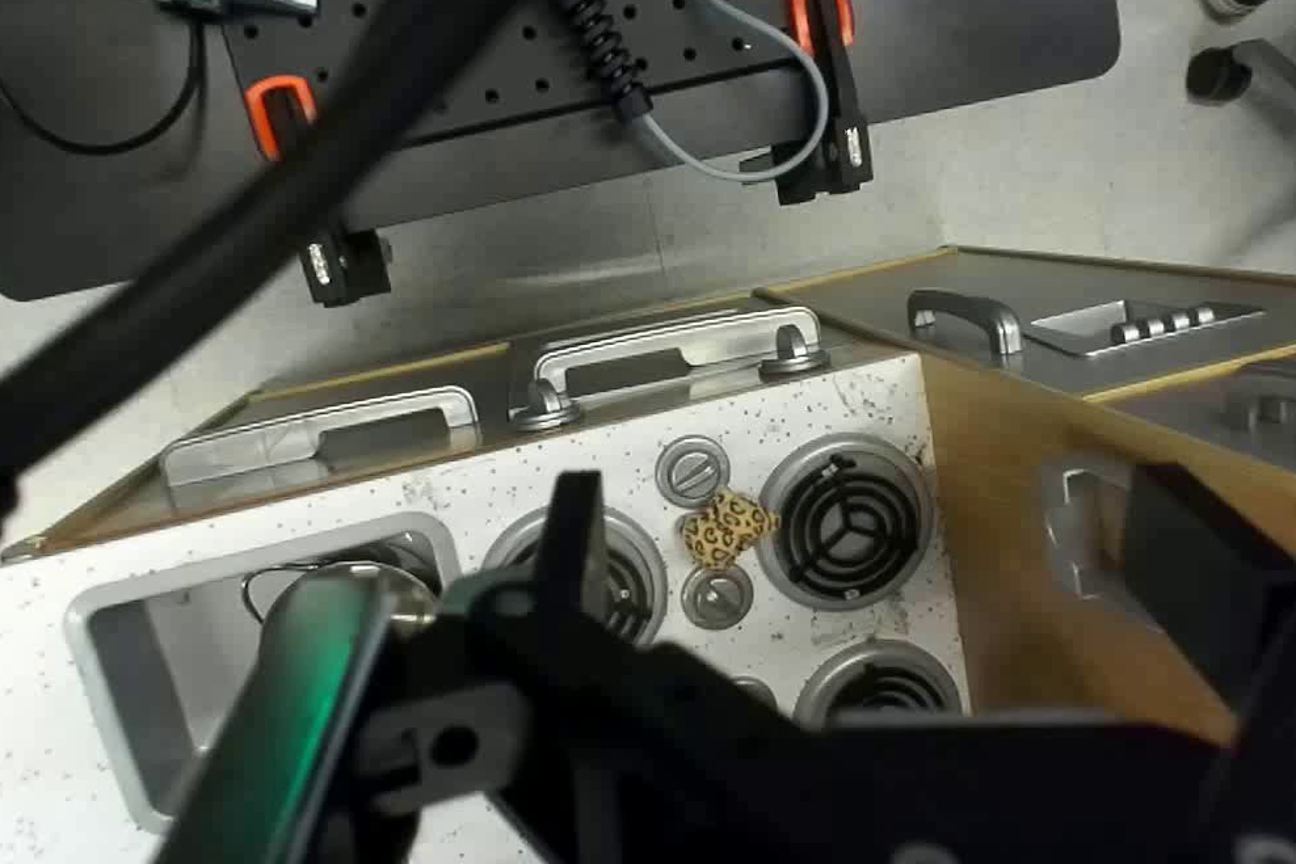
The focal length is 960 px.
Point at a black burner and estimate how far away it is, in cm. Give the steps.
Position in the image: (848, 538)
Endpoints: (785, 501), (904, 568)
Size in the image = sqrt((904 - 785)**2 + (568 - 501)**2) = 137 px
Actual size ~ 9.9 cm
Distance from the camera = focal length * actual size / size in the image = 960 * 9.9 / 137 = 69.4 cm
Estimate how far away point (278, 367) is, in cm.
117.3
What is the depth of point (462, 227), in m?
1.175
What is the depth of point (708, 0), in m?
0.578
